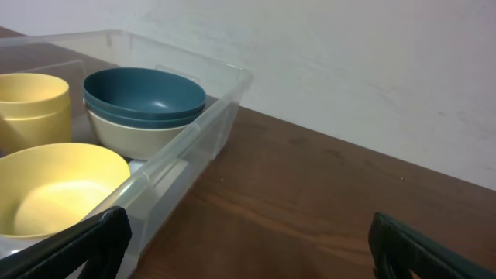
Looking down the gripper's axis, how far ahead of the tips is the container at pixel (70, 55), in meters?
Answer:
0.307
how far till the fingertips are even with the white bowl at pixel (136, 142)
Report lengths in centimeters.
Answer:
21.7
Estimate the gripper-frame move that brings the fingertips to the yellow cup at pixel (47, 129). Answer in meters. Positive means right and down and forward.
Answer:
(-0.212, 0.030, 0.172)
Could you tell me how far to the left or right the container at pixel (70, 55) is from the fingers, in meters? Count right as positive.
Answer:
-0.258
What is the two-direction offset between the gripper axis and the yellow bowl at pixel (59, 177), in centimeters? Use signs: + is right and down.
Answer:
(-19.7, 7.4)
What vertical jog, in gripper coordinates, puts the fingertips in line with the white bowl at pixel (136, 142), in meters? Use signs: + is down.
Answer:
0.067
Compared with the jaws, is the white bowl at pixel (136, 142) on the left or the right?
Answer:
left
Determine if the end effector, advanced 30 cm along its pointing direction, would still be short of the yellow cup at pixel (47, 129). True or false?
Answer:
False.
